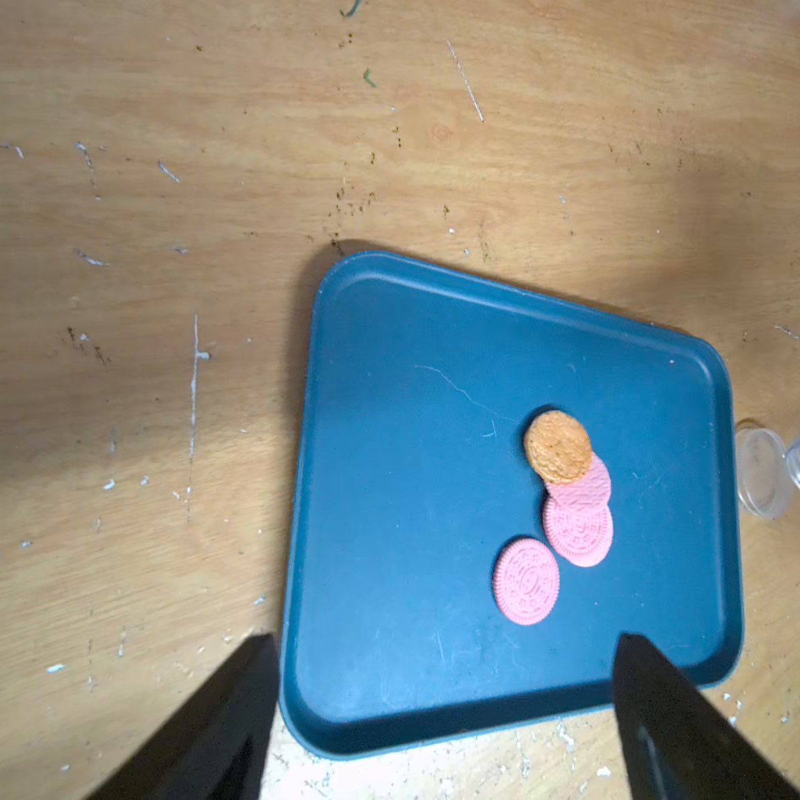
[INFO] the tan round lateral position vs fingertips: right by 71 millimetres
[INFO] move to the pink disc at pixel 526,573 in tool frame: right by 50 millimetres; down by 103 millimetres; forward by 122 millimetres
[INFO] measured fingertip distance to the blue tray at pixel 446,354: 174 millimetres
